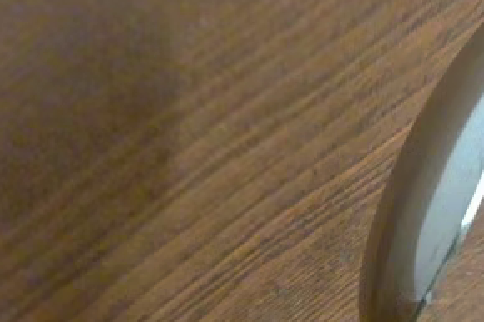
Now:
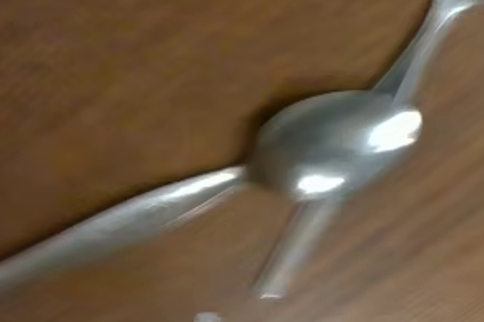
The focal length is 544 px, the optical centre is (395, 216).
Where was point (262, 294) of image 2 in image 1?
out of view
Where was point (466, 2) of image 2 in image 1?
out of view
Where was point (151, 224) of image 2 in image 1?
out of view
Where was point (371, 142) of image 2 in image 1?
out of view
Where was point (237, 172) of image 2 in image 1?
out of view
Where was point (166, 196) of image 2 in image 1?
out of view
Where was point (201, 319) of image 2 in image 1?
out of view
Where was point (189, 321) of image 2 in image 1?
out of view
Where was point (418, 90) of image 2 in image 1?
out of view
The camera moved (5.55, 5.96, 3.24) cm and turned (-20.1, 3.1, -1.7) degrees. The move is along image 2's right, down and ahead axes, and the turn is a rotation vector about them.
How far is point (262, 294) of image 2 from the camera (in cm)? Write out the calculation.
Match in image 1: out of view, so can't triangulate
Depth by eye ≈ 16.8 cm
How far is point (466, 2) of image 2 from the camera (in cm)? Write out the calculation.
Match in image 1: out of view, so can't triangulate
Depth by eye ≈ 14.3 cm
